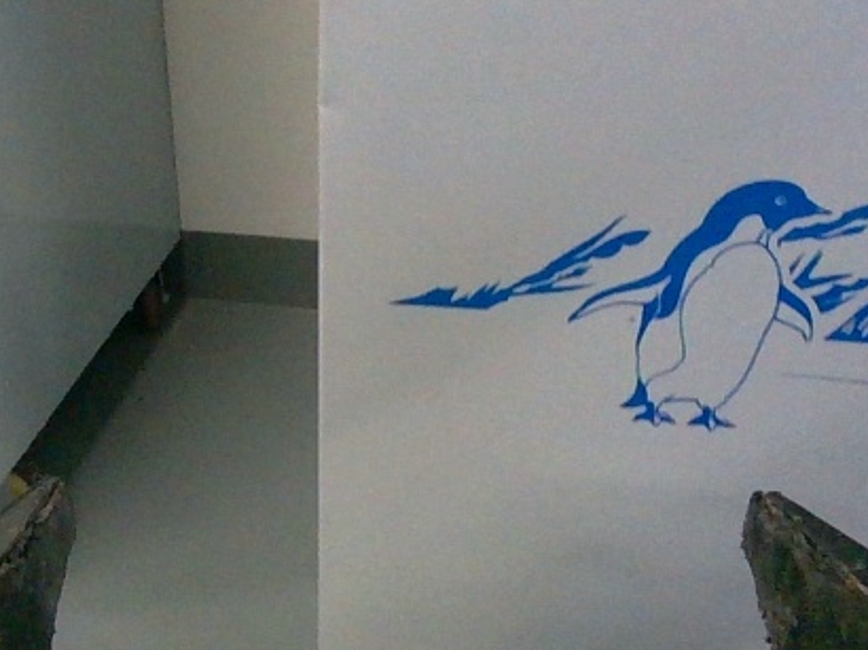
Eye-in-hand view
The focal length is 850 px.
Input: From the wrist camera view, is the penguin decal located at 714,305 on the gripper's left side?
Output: No.
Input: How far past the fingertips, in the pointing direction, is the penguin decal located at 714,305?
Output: 9.1 in.
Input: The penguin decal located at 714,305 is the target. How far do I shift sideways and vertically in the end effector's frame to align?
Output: Right 5.9 in, down 3.7 in.
